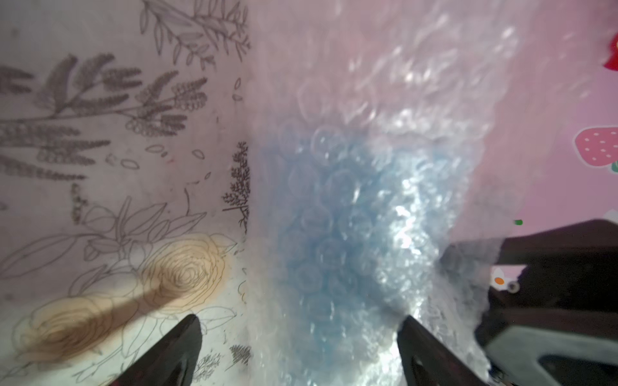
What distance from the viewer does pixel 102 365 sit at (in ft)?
0.302

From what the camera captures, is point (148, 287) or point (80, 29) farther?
point (148, 287)

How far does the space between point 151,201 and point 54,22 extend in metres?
0.055

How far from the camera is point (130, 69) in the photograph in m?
0.073

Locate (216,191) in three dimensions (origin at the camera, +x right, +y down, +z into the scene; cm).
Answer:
(-4.2, -0.2, 10.3)

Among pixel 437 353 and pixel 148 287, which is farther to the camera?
pixel 148 287

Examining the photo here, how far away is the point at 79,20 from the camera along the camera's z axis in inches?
2.48

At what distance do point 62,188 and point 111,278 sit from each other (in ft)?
0.121

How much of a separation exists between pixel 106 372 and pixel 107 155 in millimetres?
89

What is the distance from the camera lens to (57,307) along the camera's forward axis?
7.8 cm

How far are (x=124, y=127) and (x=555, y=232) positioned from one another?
163mm

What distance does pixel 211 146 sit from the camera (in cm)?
9.6

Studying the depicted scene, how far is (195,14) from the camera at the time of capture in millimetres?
80

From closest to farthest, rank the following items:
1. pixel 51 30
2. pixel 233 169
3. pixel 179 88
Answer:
pixel 51 30 → pixel 179 88 → pixel 233 169

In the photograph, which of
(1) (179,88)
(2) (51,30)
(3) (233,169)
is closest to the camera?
(2) (51,30)

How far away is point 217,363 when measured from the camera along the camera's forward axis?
13.2 cm

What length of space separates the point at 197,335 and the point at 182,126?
80 millimetres

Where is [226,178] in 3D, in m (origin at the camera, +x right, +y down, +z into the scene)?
(-0.037, -0.009, 0.104)

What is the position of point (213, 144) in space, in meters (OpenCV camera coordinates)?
(-0.040, -0.022, 0.096)

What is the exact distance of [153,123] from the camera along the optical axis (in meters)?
0.081

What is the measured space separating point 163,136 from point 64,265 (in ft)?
0.177

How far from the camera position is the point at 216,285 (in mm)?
117

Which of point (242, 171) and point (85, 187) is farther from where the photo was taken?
point (242, 171)
